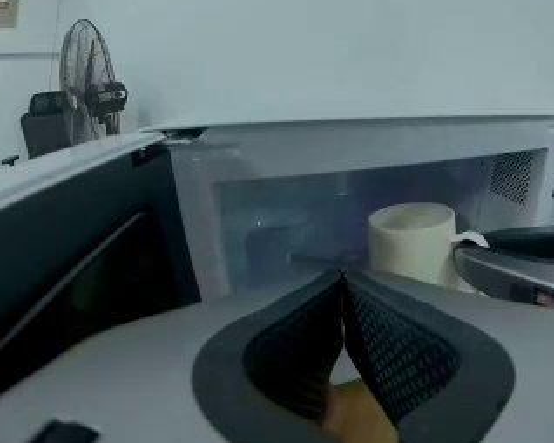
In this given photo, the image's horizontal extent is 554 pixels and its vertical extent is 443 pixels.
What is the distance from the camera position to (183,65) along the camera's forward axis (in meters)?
1.099

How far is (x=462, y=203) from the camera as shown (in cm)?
27.8

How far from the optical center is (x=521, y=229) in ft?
0.557

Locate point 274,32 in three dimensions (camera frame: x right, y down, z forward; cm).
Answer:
(-3.9, -68.8, 81.4)

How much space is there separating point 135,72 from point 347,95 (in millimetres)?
1253

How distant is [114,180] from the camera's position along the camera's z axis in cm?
8.1

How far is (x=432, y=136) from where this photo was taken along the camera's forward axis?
0.135 metres

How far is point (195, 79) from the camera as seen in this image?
1093 millimetres

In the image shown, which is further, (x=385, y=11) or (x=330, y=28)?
(x=330, y=28)

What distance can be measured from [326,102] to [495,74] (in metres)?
0.573

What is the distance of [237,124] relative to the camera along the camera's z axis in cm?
12.4

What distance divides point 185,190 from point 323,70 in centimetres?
84.5

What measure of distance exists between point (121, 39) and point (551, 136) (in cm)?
192.8

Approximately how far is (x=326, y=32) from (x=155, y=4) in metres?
0.999

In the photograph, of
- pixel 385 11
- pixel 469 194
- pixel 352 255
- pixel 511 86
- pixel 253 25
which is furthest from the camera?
pixel 253 25

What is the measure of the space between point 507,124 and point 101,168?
0.231 metres

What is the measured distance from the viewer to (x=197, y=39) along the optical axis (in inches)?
39.36

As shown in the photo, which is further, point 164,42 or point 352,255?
point 164,42

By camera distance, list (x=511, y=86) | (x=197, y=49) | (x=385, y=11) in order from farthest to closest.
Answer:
1. (x=197, y=49)
2. (x=385, y=11)
3. (x=511, y=86)

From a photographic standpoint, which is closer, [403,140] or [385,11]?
[403,140]

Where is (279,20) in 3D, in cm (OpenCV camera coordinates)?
(-2.2, -72.3, 78.2)

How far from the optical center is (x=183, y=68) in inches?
43.64

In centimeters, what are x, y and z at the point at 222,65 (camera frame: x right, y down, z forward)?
(-25.9, -63.7, 99.0)
